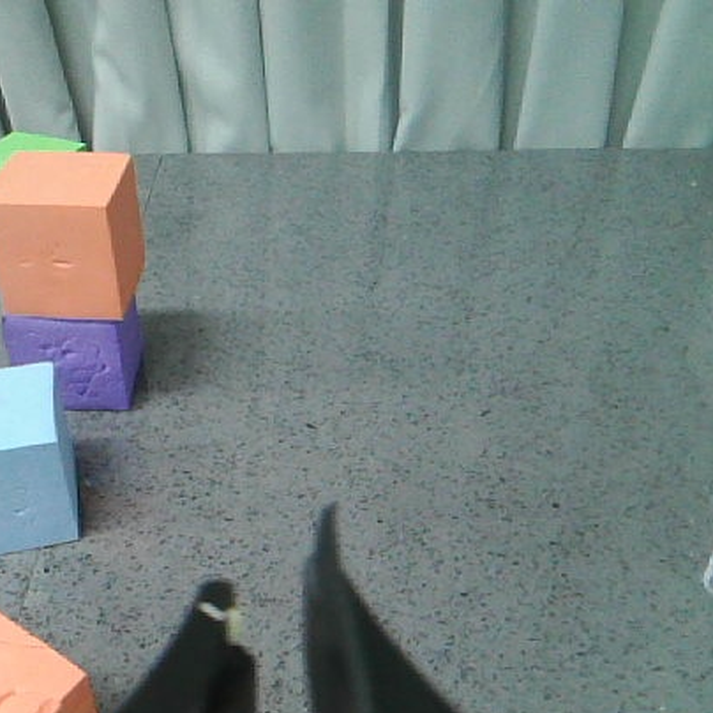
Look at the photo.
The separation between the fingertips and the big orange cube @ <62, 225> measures 31.8 cm.
